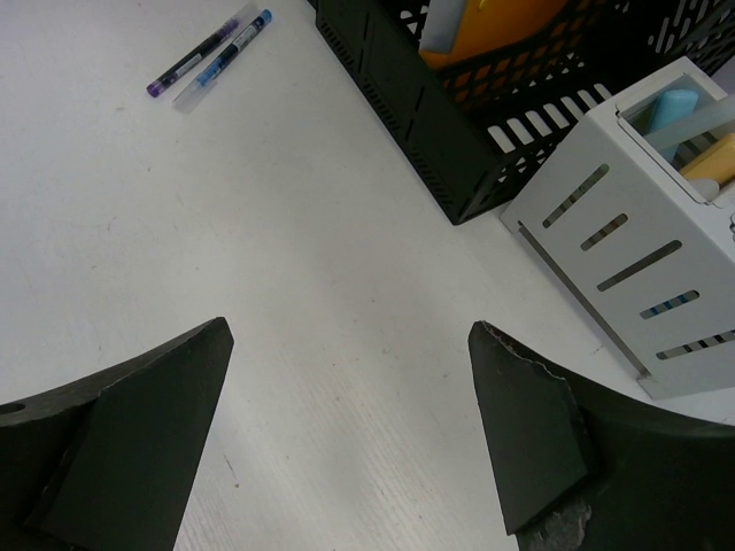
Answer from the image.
Find the distance between the surface at (45, 261) and the surface at (667, 107).
Answer:
I'd say 44.2cm.
What distance separates the surface at (536, 185) from the camera?
Answer:
Depth: 33.0cm.
depth of the surface at (310, 466)
Answer:
That's 29.3cm.
